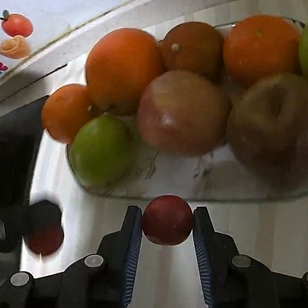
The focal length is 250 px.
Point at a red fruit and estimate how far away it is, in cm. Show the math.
Pixel: (167, 219)
Edge pixels: (167, 195), (167, 246)
Span in the image = 246 - 195 = 51 px
Physical span ≈ 2.6 cm
Depth = focal length · physical span / span in the image = 250 · 2.6 / 51 = 12.7 cm
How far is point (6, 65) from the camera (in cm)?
40.7
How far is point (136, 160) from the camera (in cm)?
22.8
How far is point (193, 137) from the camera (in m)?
0.155
